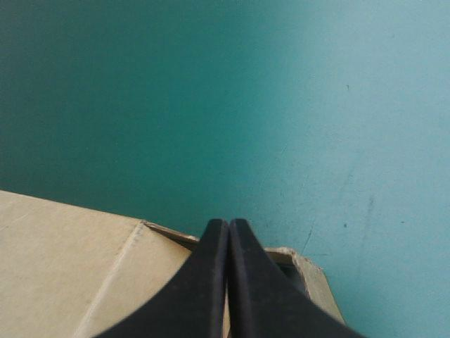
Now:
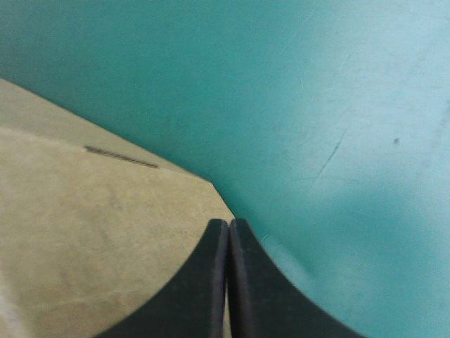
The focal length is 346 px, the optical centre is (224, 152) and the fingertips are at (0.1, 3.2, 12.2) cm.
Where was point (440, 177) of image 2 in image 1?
[375, 246]
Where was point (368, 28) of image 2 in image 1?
[316, 159]
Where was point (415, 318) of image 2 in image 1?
out of view
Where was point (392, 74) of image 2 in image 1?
[335, 185]
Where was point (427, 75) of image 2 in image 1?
[354, 184]
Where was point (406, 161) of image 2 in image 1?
[353, 238]
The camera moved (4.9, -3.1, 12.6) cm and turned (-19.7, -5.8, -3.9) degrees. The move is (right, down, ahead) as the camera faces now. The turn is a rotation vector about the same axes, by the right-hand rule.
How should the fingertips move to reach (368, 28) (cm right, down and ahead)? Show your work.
Match in image 1: (316, 159)
Lens distortion: small
Corrected for the turn = (316, 159) rotated by (19.7, 5.8, 3.9) degrees = (364, 42)
Disparity in y = 42 − 28 = 14 px
Pixels from centre = 42 − 152 = -110 px
Depth = (focal length × move down − pixels from centre × move ahead) / disparity = (346 × (-3.1) − (-110) × 12.6) / 14 = (-1072.6 − (-1386)) / 14 = 313.4 / 14 = 22.4 cm
Right of the camera ≈ 9.2 cm
Down from the camera ≈ -7.9 cm
From the fingertips = (right, down, depth) − fingertips = (9.2, -7.9, 22.4) − (0.1, 3.2, 12.2) = (9.1, -11.1, 10.2) cm
Would the fingertips close on that exact spot? no
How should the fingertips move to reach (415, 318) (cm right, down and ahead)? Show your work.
Match in image 1: out of view, so can't triangulate
Estimated depth ≈ 21.2 cm
Right of the camera ≈ 11.6 cm
Down from the camera ≈ 10.0 cm
From the fingertips = (right, down, depth) − fingertips = (11.6, 10.0, 21.2) − (0.1, 3.2, 12.2) = (11.5, 6.8, 9.0) cm
Would the fingertips close on that exact spot? no
